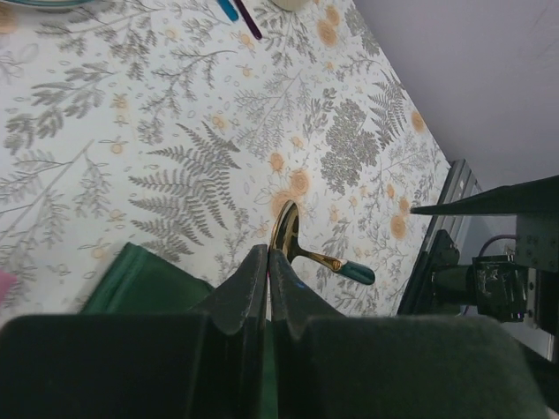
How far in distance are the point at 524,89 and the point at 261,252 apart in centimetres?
63.0

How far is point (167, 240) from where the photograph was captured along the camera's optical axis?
30.2 cm

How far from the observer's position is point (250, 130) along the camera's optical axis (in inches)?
15.00

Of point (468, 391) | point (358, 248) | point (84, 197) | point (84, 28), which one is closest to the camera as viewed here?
point (468, 391)

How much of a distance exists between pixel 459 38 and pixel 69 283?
634mm

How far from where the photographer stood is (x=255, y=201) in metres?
0.369

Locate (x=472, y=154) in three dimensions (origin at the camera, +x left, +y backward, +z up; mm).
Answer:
(-381, -689, 108)

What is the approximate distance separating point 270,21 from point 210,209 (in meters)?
0.258

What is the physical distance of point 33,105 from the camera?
0.833ft

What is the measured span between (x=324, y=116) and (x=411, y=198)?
0.215 m

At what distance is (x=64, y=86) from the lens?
0.884 ft

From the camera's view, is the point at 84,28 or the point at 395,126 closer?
the point at 84,28

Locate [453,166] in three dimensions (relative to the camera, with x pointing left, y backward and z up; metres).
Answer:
(-0.344, -0.690, 0.086)

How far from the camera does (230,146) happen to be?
14.18 inches

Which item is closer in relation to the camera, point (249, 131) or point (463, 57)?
point (249, 131)

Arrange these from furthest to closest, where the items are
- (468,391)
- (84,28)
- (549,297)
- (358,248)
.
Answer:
(358,248)
(84,28)
(549,297)
(468,391)

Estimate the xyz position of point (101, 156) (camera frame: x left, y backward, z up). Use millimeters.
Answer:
(145, -279, 43)

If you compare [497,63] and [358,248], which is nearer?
[358,248]

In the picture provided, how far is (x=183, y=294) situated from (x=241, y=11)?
32.2cm

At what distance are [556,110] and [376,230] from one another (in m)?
0.372

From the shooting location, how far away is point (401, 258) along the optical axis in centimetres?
52.0

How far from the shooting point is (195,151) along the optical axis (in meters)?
0.334

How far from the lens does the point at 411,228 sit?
21.71 inches
